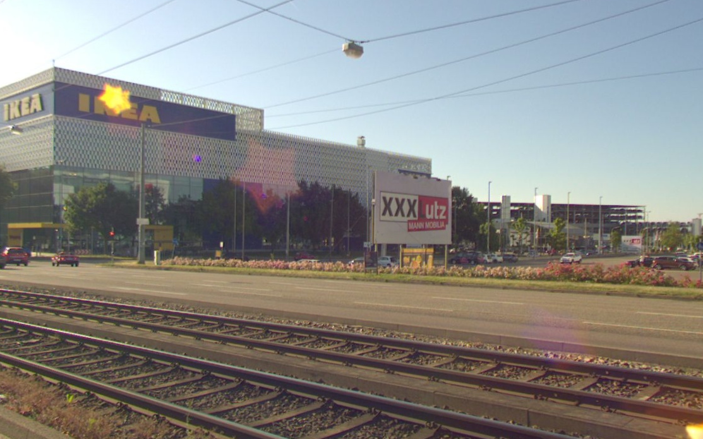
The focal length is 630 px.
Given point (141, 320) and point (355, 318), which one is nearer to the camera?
point (355, 318)

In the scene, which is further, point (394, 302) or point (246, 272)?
point (246, 272)

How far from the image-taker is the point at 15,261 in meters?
47.3

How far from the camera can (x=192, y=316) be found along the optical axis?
1302cm

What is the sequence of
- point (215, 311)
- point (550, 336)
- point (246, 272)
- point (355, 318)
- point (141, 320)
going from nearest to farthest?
point (550, 336) < point (355, 318) < point (141, 320) < point (215, 311) < point (246, 272)

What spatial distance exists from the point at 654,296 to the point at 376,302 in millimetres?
10656

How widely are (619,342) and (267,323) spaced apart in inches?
235

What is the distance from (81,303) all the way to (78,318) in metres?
3.21

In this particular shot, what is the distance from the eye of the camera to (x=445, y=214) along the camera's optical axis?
42.3 m

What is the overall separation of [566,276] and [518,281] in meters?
2.12

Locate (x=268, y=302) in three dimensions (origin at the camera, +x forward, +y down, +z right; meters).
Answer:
(16.59, 2.14, -2.22)

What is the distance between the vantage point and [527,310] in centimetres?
1513

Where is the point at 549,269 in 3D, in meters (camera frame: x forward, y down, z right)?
(30.32, 2.31, 9.42)

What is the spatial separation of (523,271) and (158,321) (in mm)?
21188

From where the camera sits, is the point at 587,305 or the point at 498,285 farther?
the point at 498,285

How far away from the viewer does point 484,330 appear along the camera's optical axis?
11.4 metres

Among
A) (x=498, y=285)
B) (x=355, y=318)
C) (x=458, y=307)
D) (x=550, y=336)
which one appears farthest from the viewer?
(x=498, y=285)

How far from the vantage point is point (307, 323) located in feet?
39.9

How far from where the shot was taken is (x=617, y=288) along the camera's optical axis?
22.9m

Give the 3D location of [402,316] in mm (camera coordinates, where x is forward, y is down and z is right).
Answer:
(13575, 2012, 1099)

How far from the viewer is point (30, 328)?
11.2 meters

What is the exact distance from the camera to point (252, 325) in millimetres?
11833

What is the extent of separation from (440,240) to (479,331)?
3188 centimetres
